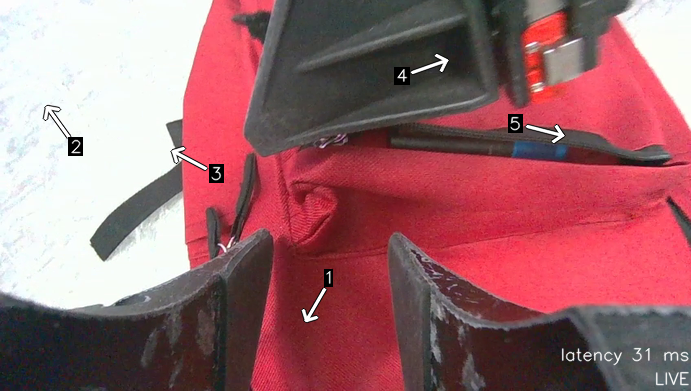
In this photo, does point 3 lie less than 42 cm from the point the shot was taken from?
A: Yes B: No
A
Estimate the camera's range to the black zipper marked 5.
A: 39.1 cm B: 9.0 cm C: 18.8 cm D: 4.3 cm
C
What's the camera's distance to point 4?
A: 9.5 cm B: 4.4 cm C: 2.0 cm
A
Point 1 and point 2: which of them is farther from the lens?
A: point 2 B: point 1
A
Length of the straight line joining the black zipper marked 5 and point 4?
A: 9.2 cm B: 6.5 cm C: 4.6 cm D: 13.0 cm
D
